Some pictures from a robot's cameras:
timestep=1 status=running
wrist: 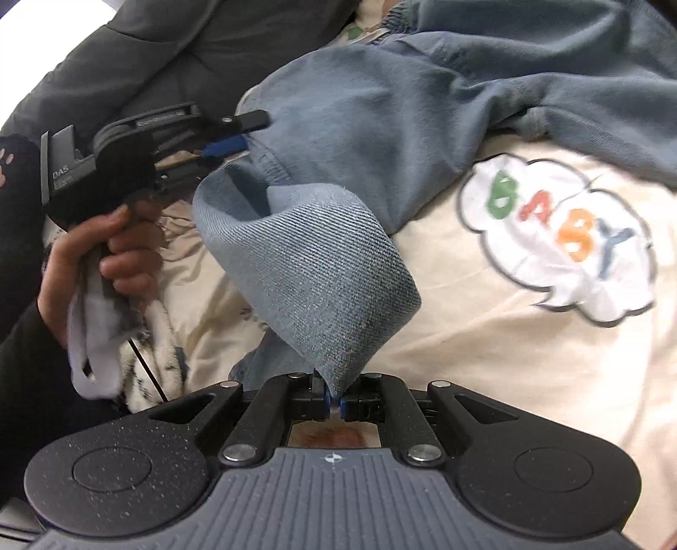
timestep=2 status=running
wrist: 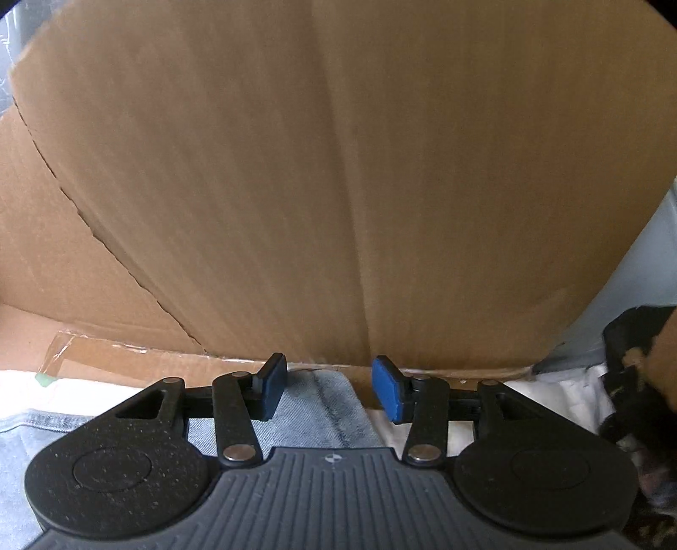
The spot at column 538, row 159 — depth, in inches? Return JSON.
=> {"result_in": 2.7}
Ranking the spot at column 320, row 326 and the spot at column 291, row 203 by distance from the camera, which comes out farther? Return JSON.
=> {"result": "spot at column 320, row 326"}
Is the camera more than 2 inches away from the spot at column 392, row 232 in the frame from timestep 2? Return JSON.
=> {"result": true}
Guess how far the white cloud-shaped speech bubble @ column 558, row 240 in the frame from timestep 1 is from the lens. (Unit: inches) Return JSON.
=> {"result_in": 7.4}
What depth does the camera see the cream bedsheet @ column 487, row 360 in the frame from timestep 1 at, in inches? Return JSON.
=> {"result_in": 7.5}
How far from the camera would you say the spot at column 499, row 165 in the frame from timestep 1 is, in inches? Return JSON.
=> {"result_in": 9.3}
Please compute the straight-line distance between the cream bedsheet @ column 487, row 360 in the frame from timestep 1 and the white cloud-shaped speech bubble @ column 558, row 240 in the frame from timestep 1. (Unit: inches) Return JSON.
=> {"result_in": 4.1}
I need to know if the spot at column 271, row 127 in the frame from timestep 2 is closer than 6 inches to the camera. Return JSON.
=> {"result": true}
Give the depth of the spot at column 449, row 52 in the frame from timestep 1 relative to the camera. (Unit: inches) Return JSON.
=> {"result_in": 9.9}
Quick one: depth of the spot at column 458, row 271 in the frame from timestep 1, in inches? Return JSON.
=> {"result_in": 9.0}
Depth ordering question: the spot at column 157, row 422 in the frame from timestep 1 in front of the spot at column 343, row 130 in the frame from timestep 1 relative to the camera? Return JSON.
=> {"result": true}
